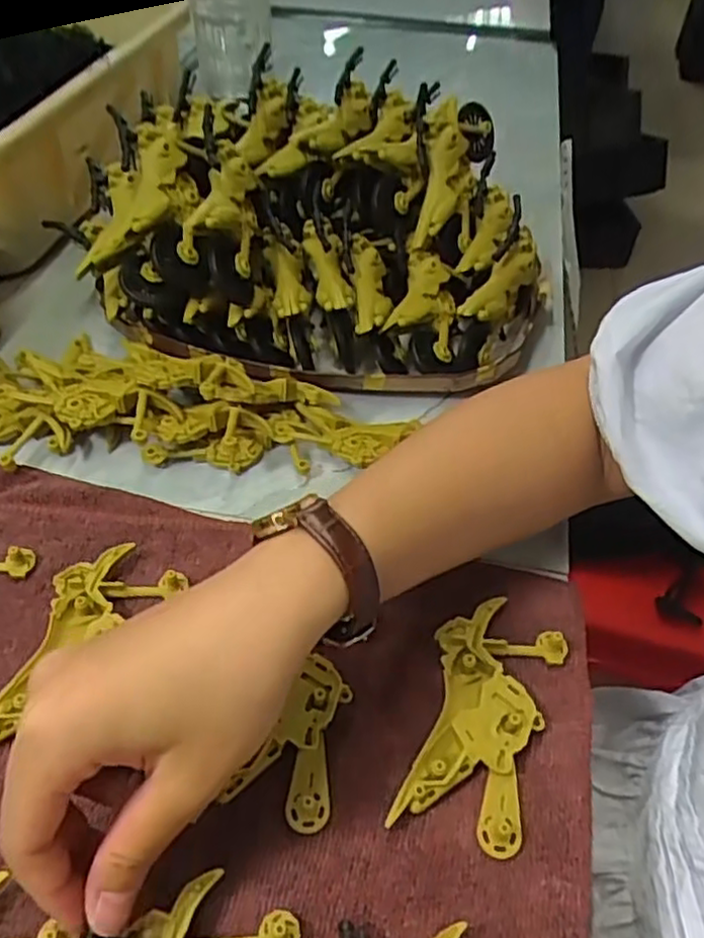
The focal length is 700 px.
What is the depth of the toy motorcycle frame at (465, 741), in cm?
29.1
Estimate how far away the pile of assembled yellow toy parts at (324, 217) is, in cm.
46.2
